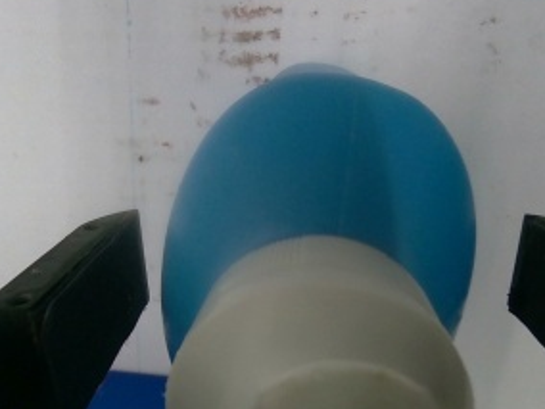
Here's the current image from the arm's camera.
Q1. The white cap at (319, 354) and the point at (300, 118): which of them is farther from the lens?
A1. The point at (300, 118).

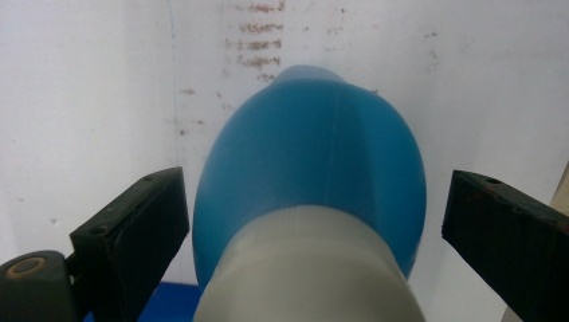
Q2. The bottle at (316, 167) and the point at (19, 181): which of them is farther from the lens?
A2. The point at (19, 181).

